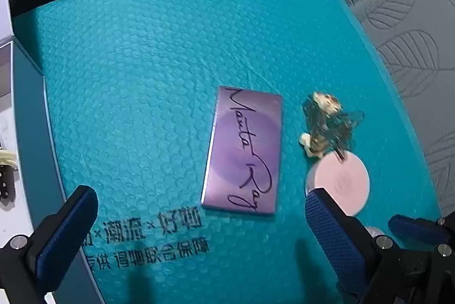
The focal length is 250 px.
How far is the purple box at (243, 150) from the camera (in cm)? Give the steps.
Actual size ~ 4.9 cm
Edges: (209, 146), (279, 156)
Apparent size = sqrt((279 - 209)**2 + (156 - 146)**2) = 71 px
Depth = focal length * actual size / apparent size = 250 * 4.9 / 71 = 17.3 cm
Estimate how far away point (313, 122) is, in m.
0.175
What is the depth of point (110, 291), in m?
0.137
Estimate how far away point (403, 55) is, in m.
0.247
